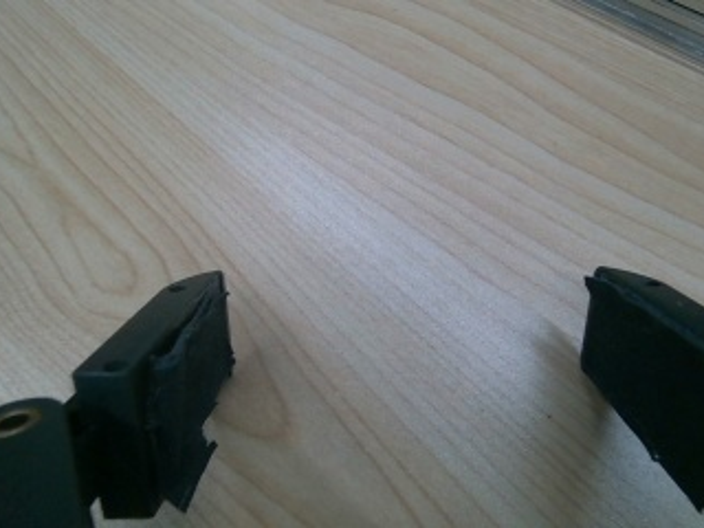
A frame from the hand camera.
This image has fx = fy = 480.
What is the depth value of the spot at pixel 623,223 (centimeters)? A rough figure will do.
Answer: 12
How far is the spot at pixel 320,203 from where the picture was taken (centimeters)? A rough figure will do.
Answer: 12
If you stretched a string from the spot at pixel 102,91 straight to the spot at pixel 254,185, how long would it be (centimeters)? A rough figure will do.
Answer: 6
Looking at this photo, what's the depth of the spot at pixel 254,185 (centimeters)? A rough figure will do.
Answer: 13
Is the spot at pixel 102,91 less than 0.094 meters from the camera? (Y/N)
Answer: N
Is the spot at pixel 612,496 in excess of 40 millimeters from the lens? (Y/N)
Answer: Y
